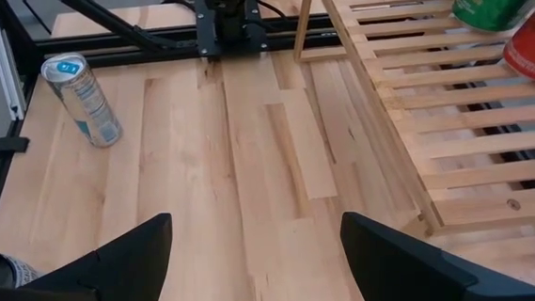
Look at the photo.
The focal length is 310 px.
If the silver can near <68, 74> were slid straight toward the green can near <490, 15>, would it move left or right across the image?
Right
To crop this photo so the silver can near <68, 74> is cut out but the red can near <519, 51> stays in, which side should be trimmed: right or left?
Left
With a gradient filter shading the lower part of the frame, which of the green can near <490, 15> or the silver can near <68, 74> receives heavier shading?
The silver can
Coming at the red can near <519, 51> from the side opposite the gripper: is that from the right or left in the image?
Right
